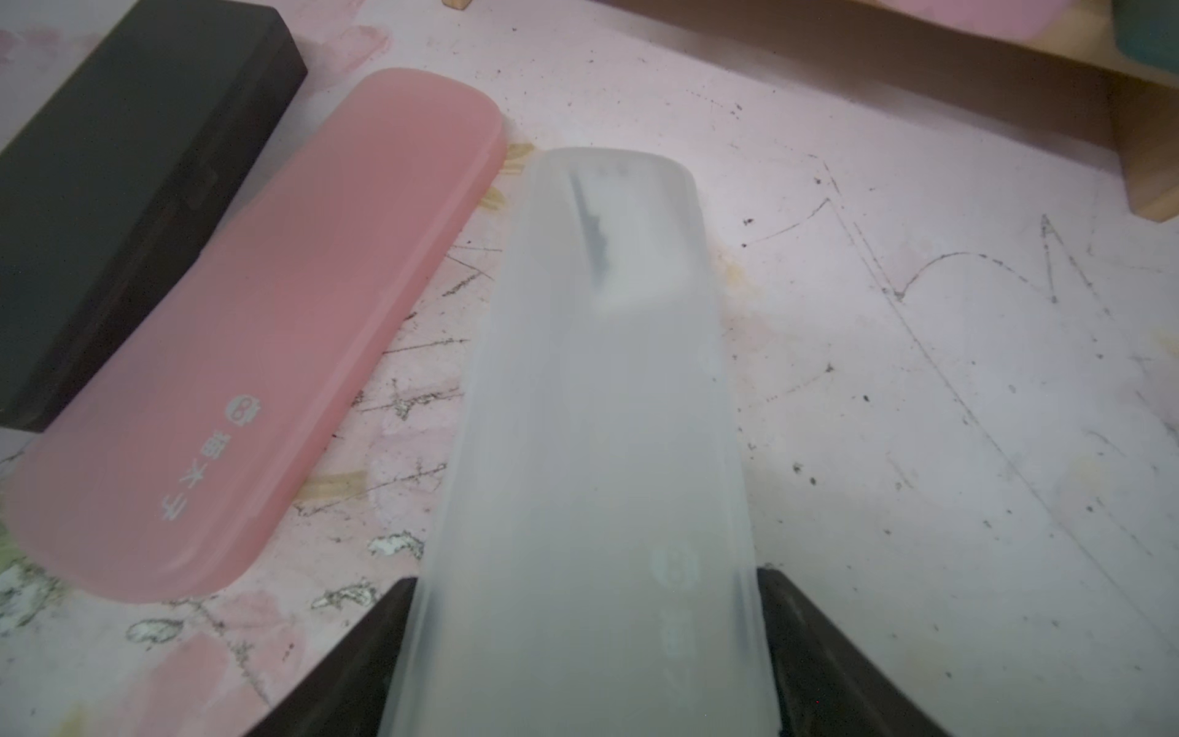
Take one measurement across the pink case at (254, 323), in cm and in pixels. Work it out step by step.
Physical size ≈ 7.9 cm
Edge pixels: (191, 268), (348, 405)
Size in pixels = √((348 - 191)² + (405 - 268)²) = 208 px
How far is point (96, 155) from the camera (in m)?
0.162
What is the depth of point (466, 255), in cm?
18.3
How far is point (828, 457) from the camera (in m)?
0.155
